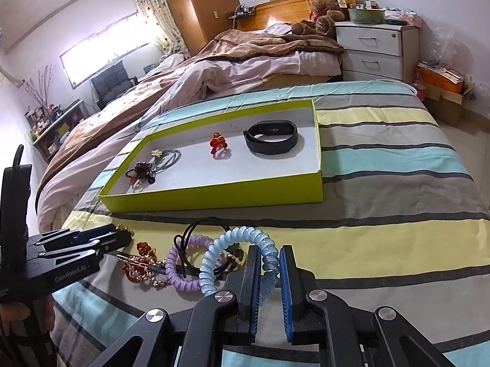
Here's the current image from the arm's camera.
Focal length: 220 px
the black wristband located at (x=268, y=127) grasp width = 6 centimetres.
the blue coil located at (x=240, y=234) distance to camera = 13 centimetres.
